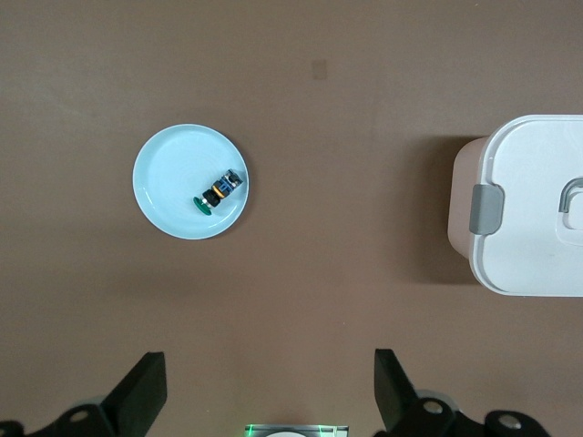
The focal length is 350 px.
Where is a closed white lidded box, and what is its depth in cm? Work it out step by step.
Position in the image: (537, 200)
Edges: (515, 119), (515, 295)
Apparent size = 295 - 119 = 176 px
Real size ≈ 22.8 cm
Depth = focal length · real size / apparent size = 350 · 22.8 / 176 = 45.3 cm
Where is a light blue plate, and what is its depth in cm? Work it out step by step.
Position in the image: (168, 177)
Edges: (132, 182), (249, 182)
Apparent size = 249 - 132 = 117 px
Real size ≈ 18.7 cm
Depth = focal length · real size / apparent size = 350 · 18.7 / 117 = 55.9 cm
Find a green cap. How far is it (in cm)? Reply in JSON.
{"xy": [219, 191], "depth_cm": 55.3}
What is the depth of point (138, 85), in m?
0.557
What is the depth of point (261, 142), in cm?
57.8
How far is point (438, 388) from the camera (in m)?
0.668
